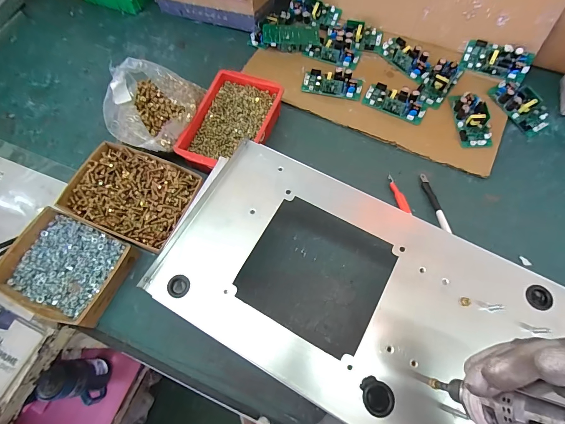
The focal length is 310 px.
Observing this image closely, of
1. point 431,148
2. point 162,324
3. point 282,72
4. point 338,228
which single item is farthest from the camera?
point 282,72

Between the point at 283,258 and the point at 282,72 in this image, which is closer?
the point at 283,258

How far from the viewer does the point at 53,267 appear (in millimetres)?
504

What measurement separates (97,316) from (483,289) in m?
0.518

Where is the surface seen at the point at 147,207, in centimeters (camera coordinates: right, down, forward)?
(-22.1, -0.8, 50.7)

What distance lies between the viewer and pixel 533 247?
19.64 inches

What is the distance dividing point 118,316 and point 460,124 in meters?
0.674

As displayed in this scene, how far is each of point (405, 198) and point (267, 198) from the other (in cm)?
27.3

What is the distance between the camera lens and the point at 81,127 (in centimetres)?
62.0

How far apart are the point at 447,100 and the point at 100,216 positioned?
672 mm

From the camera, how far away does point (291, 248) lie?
51.1 cm

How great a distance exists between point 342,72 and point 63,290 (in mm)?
627

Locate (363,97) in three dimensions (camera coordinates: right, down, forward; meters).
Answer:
(0.160, -0.228, 0.614)

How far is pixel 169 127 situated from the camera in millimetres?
533

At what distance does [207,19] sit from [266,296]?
63.4 centimetres

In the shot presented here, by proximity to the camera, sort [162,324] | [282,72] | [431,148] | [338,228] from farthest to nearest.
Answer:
1. [282,72]
2. [431,148]
3. [338,228]
4. [162,324]

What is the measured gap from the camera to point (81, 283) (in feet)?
1.613

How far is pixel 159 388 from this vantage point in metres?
1.040

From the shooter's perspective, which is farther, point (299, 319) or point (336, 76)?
point (336, 76)

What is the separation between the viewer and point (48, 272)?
0.501 metres

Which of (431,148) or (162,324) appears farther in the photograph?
(431,148)

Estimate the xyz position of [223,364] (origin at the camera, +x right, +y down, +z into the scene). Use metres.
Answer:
(-0.088, 0.226, 0.460)

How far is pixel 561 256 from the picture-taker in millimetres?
491
